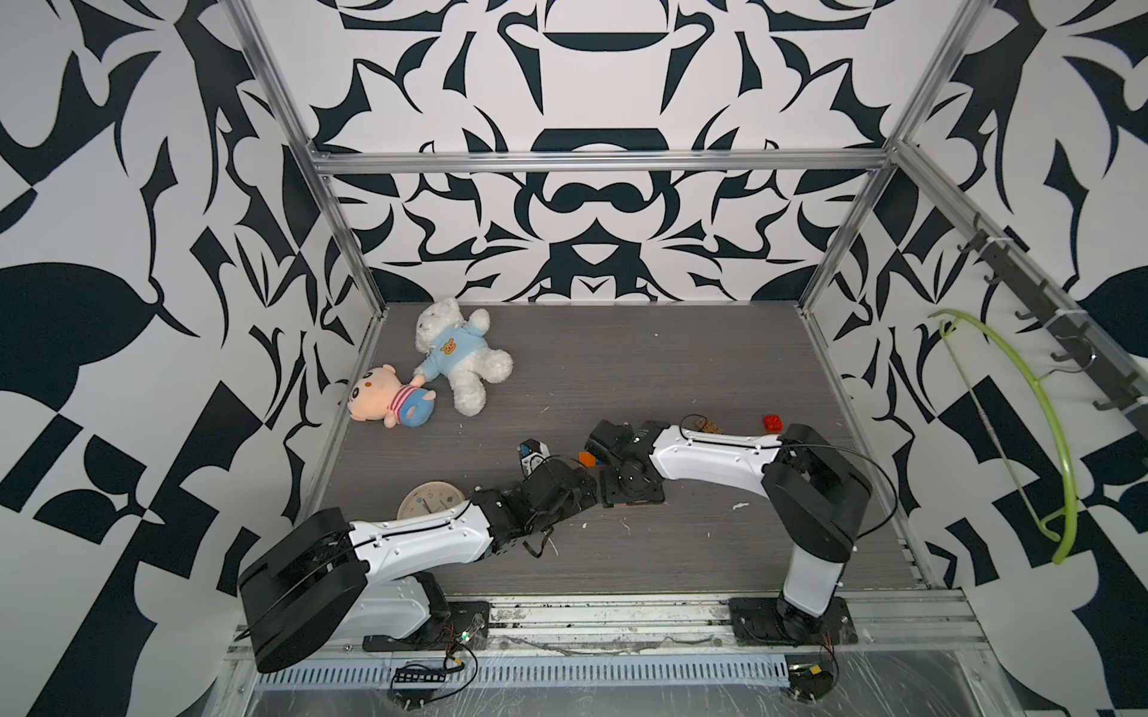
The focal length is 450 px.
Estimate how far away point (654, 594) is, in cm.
79.0
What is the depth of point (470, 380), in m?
0.993
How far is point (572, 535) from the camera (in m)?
0.852
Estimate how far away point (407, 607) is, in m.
0.594
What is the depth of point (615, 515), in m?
0.870
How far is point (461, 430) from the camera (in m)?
0.988
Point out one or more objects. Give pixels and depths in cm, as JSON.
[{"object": "white teddy bear blue shirt", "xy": [469, 362], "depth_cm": 101.8}, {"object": "pink doll plush toy", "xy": [410, 404], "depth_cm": 94.5}, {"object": "white cable duct", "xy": [712, 669], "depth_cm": 72.0}, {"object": "aluminium frame", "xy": [518, 625], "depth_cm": 76.3}]
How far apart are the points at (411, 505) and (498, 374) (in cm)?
29.8
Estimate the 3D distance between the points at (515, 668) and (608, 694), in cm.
14.9
